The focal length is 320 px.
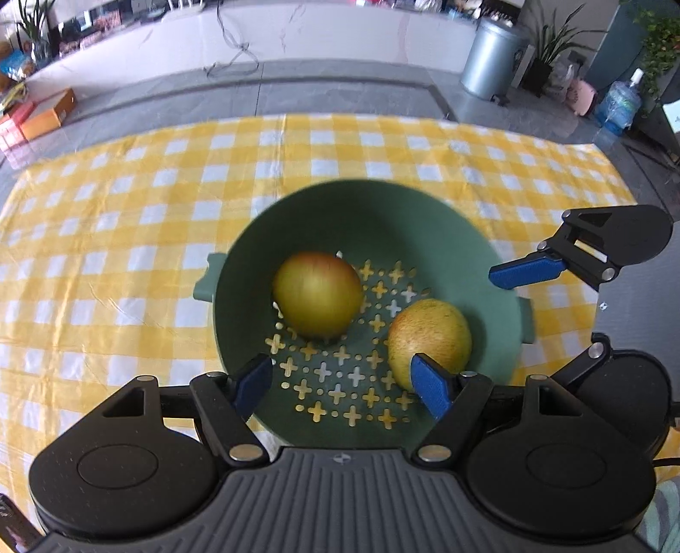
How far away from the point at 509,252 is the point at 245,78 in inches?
51.85

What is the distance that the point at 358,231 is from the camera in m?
0.264

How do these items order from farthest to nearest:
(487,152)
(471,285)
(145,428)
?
(487,152) > (471,285) > (145,428)

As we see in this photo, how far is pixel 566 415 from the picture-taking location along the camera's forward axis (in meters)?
0.068

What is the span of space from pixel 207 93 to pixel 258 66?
0.302m

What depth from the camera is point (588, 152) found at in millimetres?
471

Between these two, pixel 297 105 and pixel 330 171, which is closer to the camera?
pixel 330 171

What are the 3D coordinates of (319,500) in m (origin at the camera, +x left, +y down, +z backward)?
(0.004, 0.040, -0.047)

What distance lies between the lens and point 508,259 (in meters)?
0.311

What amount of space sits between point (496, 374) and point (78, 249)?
0.414m

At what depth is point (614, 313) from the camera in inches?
3.70

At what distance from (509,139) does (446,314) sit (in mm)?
383

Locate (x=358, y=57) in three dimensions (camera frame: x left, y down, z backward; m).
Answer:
(-0.086, -1.054, -1.283)

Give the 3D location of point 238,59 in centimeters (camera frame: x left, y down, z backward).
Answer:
(47.5, -102.2, -119.9)

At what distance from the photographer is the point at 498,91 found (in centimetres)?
121.5

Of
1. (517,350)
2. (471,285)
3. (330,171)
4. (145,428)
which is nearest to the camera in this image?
(145,428)

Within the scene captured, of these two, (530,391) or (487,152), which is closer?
(530,391)

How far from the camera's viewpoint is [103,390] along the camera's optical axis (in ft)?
0.684

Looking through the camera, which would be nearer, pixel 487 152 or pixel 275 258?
pixel 275 258

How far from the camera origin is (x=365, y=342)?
256mm

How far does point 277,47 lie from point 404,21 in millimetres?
604

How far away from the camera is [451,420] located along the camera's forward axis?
7.2 centimetres

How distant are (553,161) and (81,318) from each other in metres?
0.671
